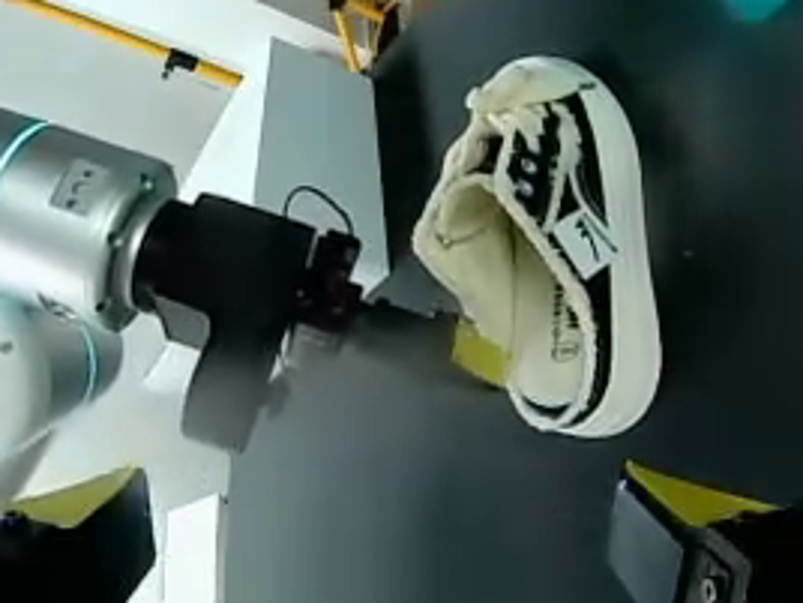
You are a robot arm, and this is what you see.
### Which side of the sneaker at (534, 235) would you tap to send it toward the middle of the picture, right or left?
right

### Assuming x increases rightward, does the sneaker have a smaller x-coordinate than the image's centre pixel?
no

